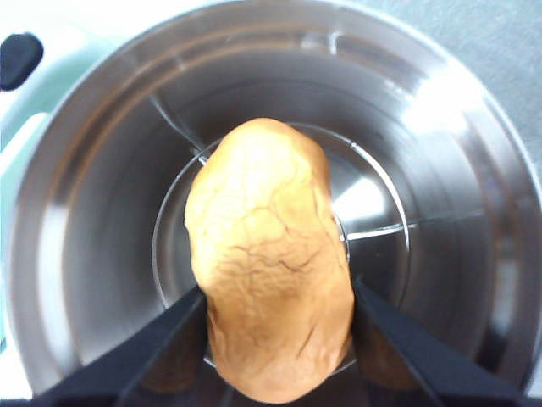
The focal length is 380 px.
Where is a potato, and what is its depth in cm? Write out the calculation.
Location: (269, 266)
Edge pixels: (194, 275), (342, 246)
Apparent span = √((342 − 194)² + (275 − 246)²) = 151 px
Actual span ≈ 4.4 cm
Depth = focal length × actual span / apparent span = 380 × 4.4 / 151 = 11.1 cm
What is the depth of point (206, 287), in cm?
11.0
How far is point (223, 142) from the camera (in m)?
0.121
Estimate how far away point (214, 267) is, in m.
0.110
